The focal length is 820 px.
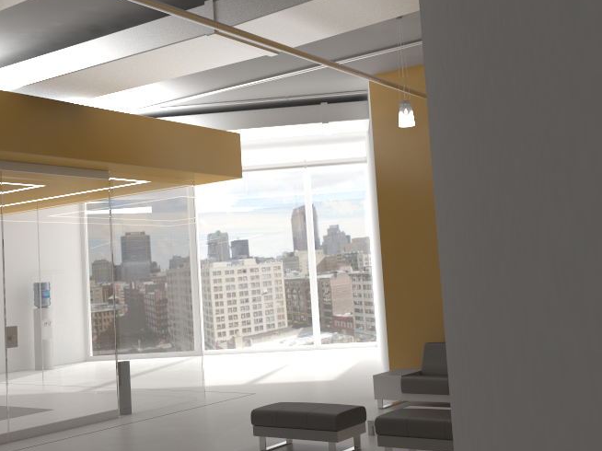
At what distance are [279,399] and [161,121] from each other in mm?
4230

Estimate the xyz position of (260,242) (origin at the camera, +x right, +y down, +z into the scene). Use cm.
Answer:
(-100, 41, 1975)

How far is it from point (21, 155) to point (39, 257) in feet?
4.40

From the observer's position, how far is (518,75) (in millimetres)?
1617

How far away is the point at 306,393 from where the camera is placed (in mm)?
12078

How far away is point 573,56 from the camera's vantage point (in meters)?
1.22

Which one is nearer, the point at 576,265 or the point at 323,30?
the point at 576,265

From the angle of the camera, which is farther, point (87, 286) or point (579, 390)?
point (87, 286)

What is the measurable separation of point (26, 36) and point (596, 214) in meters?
8.61

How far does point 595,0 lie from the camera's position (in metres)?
1.10

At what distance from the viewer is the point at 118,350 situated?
35.4 ft

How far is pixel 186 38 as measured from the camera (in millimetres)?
7773

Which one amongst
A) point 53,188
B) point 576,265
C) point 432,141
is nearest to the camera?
point 576,265

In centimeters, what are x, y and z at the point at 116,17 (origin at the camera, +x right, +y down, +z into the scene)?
(-192, -217, 839)

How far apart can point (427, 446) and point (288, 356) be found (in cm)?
1123

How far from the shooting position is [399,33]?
9.09 metres

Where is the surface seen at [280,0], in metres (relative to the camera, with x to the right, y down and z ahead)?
(-0.18, -1.98, 7.16)

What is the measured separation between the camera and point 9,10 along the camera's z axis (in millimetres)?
7972

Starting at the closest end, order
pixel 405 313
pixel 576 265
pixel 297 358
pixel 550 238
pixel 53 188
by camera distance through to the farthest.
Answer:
pixel 576 265
pixel 550 238
pixel 53 188
pixel 405 313
pixel 297 358

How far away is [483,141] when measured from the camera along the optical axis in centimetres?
209

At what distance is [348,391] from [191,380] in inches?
90.9

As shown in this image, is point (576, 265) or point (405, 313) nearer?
point (576, 265)

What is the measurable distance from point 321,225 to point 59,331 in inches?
408
